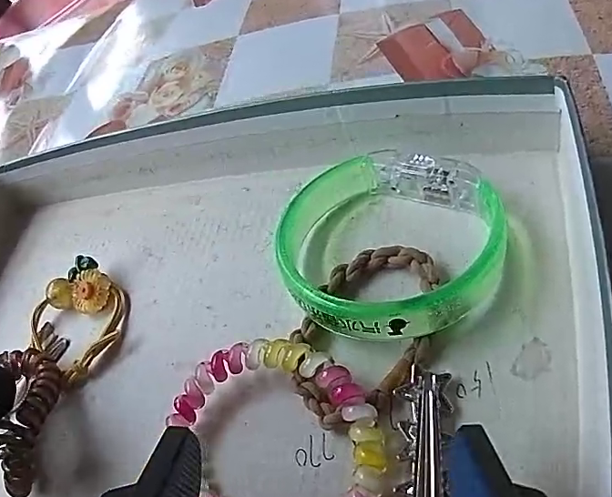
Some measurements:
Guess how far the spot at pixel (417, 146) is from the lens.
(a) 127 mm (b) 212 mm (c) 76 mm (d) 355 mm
(b) 212 mm
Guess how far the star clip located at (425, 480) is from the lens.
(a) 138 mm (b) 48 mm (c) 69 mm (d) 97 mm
(a) 138 mm
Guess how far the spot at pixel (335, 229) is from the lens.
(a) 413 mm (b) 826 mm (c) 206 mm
(c) 206 mm
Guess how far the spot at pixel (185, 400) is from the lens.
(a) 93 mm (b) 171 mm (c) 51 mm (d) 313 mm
(b) 171 mm
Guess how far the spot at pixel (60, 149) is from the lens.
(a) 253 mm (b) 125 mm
(a) 253 mm
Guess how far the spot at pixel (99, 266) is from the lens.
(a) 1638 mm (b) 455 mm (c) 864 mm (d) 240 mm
(d) 240 mm
